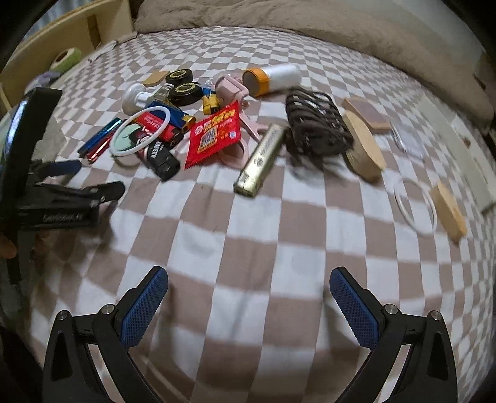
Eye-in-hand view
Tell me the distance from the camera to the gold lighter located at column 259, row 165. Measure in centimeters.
about 16 centimeters

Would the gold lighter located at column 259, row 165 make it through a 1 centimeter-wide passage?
no

